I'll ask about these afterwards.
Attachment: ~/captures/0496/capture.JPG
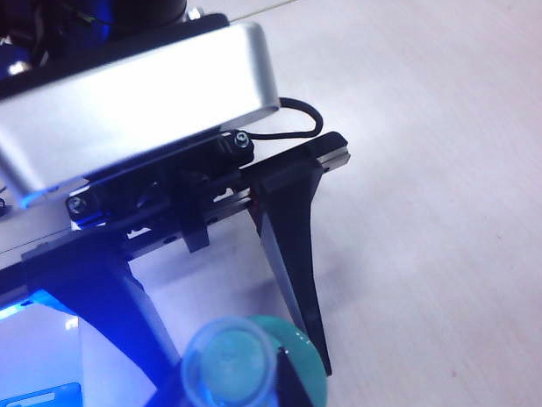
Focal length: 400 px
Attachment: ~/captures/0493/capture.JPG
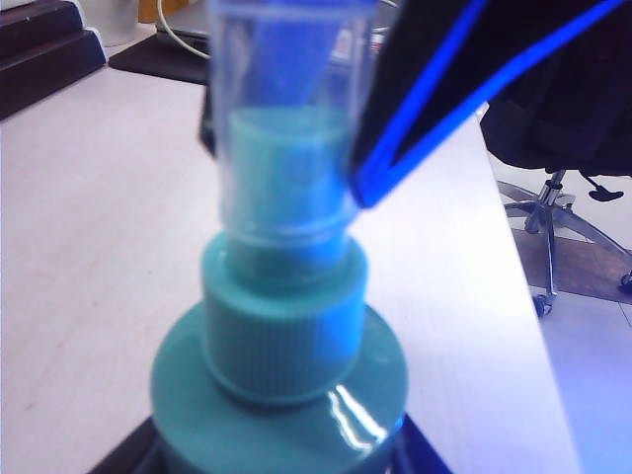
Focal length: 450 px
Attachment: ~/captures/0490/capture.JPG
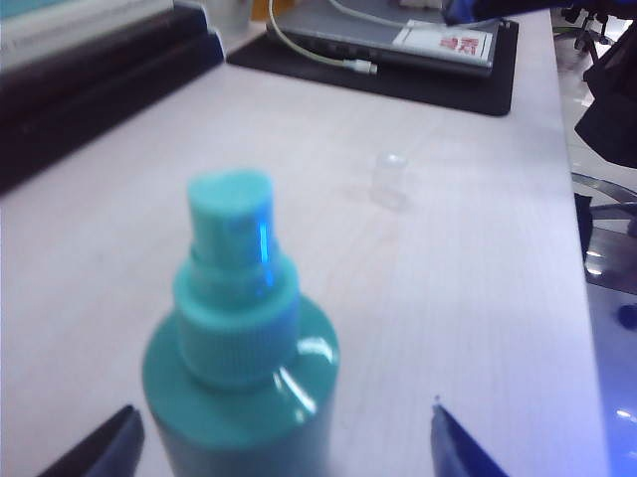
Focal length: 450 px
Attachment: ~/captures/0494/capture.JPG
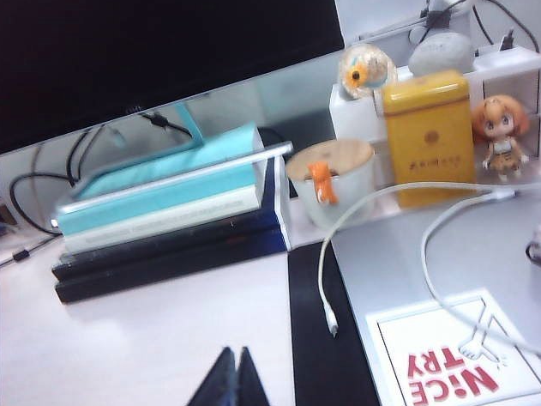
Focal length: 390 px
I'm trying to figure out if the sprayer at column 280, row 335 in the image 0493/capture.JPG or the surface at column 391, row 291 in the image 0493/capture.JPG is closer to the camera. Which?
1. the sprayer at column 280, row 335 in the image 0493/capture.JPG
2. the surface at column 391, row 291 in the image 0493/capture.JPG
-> 1. the sprayer at column 280, row 335 in the image 0493/capture.JPG
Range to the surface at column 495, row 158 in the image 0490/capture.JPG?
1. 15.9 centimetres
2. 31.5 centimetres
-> 2. 31.5 centimetres
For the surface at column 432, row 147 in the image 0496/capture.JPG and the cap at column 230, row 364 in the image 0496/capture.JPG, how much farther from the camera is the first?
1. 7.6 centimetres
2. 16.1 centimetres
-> 2. 16.1 centimetres
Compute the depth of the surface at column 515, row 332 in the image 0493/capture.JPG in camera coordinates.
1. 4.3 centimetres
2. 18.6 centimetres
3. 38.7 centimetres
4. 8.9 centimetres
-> 2. 18.6 centimetres
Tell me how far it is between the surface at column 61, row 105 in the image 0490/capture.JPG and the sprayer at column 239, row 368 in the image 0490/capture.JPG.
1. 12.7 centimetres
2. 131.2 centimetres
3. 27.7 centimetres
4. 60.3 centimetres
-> 3. 27.7 centimetres
